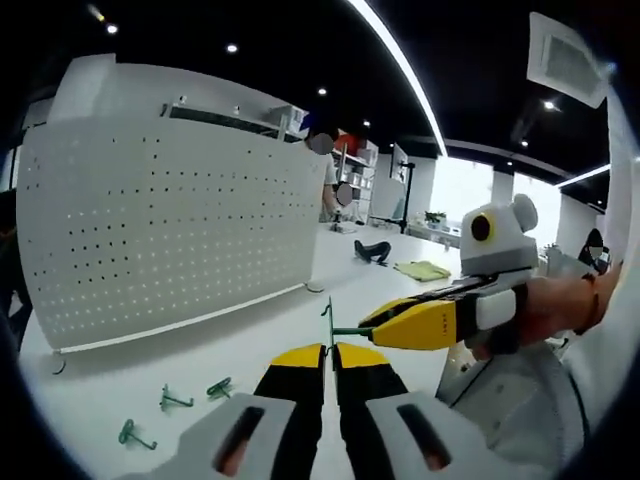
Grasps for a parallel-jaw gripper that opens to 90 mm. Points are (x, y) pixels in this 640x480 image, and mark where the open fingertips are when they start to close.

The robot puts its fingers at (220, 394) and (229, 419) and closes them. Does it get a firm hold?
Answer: No

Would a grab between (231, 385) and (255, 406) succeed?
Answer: No

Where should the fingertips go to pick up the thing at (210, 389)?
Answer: [[209, 379], [230, 399]]

